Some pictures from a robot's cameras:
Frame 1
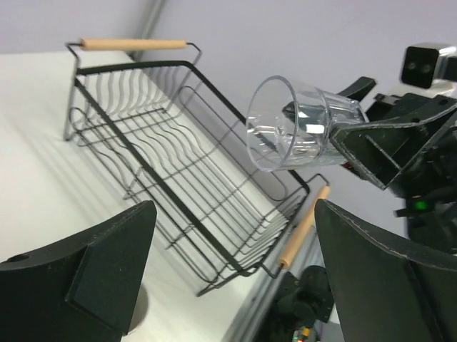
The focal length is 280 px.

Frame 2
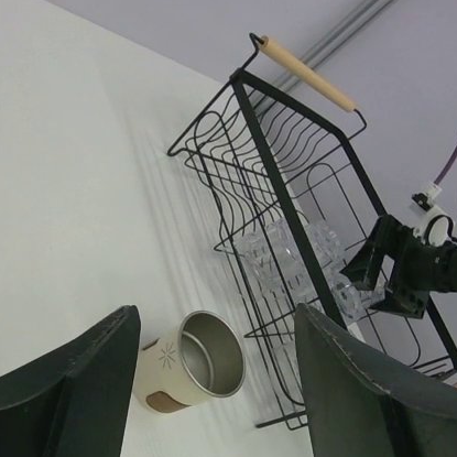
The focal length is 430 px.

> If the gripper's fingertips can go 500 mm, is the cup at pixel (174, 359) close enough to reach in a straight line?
yes
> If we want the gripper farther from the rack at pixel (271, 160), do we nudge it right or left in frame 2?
left
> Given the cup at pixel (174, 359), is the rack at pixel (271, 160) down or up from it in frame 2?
up
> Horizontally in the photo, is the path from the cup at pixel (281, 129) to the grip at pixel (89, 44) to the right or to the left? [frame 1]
left
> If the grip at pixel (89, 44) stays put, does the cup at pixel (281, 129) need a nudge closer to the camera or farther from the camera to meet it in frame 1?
farther
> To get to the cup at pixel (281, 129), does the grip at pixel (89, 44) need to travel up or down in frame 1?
down
